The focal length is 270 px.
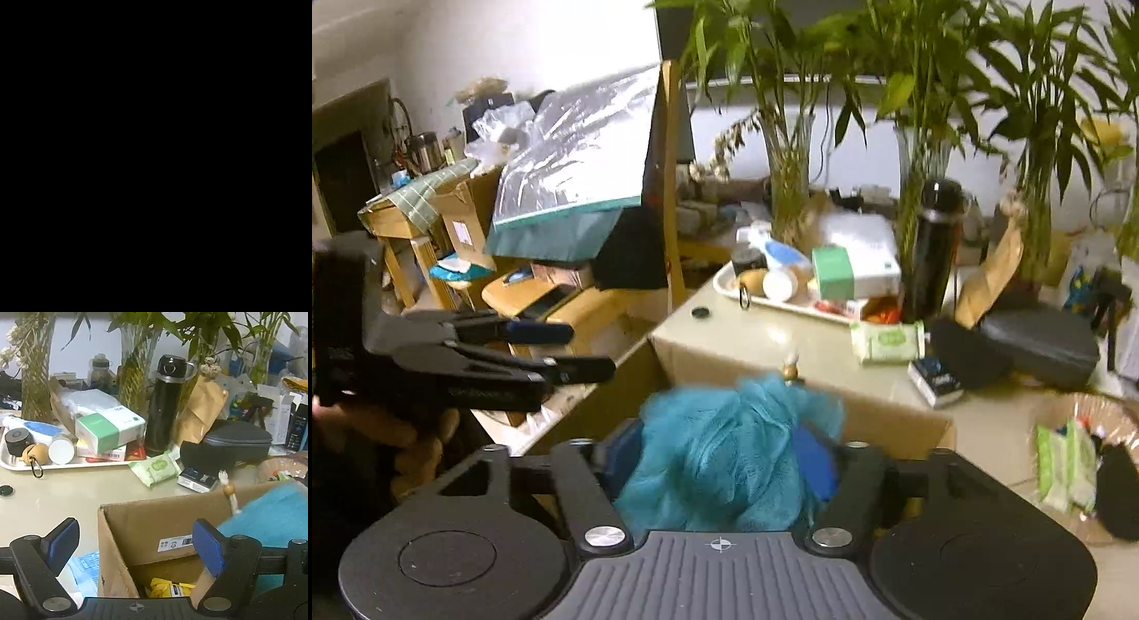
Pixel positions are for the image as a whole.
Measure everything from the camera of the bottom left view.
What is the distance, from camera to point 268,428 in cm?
81.8

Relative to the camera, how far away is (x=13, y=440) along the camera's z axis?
0.530 m

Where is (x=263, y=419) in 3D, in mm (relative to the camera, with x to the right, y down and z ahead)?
(351, -145, 808)

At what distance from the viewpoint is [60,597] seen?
0.061 meters

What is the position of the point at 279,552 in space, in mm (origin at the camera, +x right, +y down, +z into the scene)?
(51, 35, 97)

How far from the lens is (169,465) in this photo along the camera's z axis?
58.8 centimetres

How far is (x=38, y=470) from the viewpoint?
0.519 metres

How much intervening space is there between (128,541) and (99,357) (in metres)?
0.903

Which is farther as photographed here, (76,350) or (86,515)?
(76,350)

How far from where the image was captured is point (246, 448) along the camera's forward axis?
25.47 inches

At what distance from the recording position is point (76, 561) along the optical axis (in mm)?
350

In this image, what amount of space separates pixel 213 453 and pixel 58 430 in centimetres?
36.0

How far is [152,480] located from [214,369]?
1.009 feet

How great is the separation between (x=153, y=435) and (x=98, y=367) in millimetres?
515

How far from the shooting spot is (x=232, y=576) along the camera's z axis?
0.252 feet

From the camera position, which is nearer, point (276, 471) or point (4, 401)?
point (276, 471)

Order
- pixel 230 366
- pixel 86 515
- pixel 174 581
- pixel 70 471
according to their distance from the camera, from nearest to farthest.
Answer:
pixel 174 581 < pixel 86 515 < pixel 70 471 < pixel 230 366
